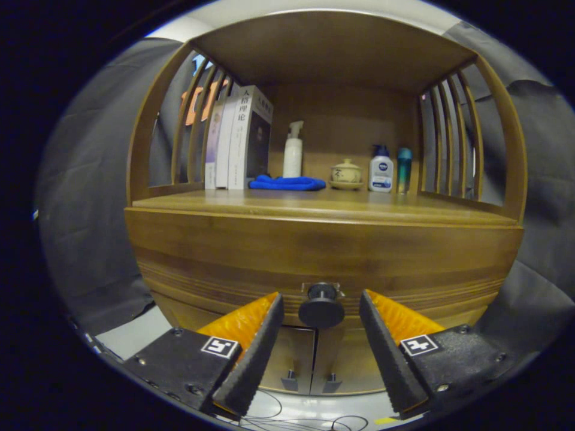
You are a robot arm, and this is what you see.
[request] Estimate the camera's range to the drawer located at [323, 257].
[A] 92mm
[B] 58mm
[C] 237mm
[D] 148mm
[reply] [D]
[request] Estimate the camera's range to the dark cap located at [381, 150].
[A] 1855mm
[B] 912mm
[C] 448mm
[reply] [C]
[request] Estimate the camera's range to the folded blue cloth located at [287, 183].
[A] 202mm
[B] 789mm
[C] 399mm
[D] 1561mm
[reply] [C]
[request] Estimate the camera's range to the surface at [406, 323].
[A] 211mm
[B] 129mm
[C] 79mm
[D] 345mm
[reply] [C]
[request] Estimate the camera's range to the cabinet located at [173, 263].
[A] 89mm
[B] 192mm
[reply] [B]
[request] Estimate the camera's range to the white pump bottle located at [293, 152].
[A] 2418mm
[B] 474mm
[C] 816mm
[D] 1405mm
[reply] [B]
